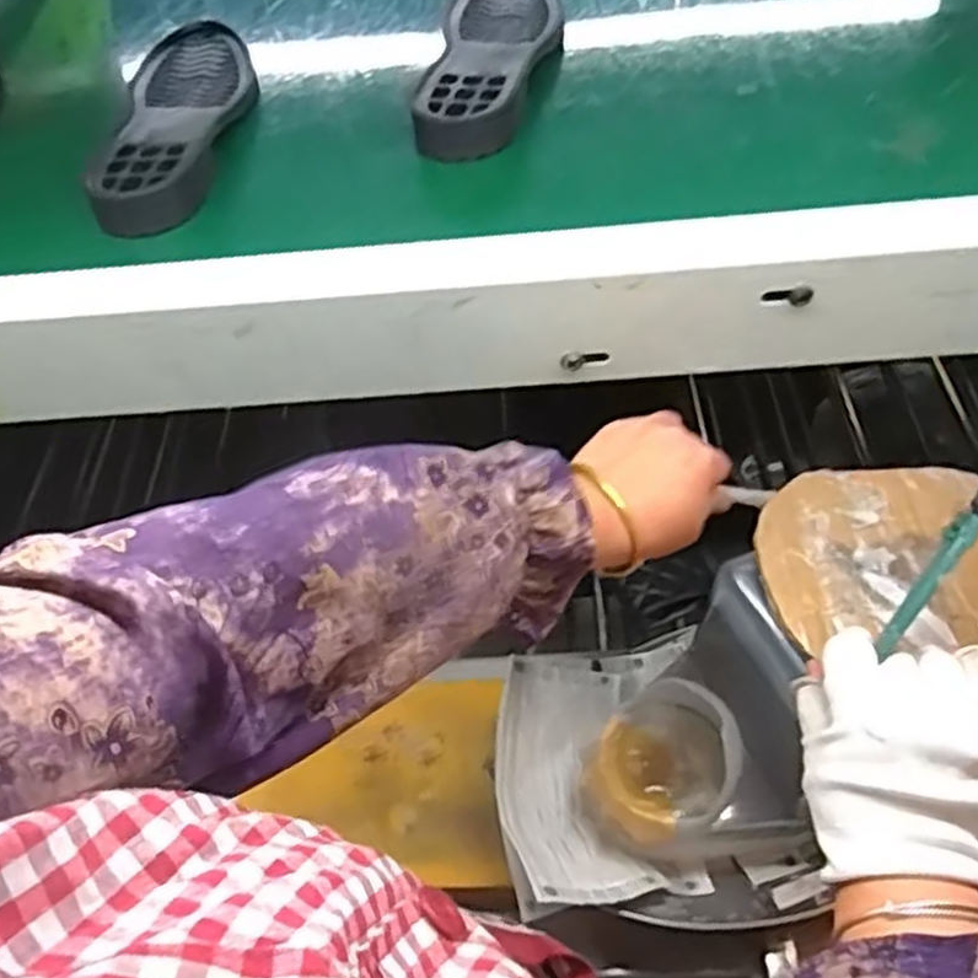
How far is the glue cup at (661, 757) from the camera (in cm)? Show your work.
Opposite edges: (665, 676), (665, 860)
Real span ≈ 11.6 cm
Apparent span = 860 - 676 = 184 px
Focal length ≈ 900 px
Distance from the camera = focal length × real span / apparent span = 900 × 11.6 / 184 = 56.7 cm
